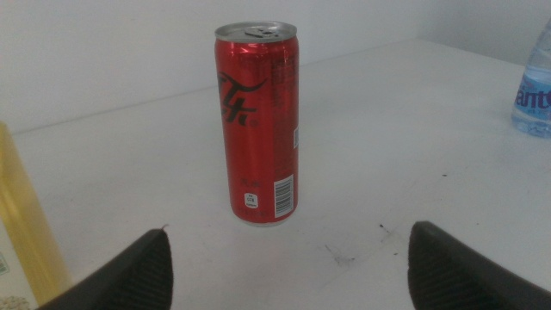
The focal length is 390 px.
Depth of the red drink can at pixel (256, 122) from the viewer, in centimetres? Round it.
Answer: ~26 centimetres
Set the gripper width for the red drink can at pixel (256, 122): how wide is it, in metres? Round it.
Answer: ~0.05 metres
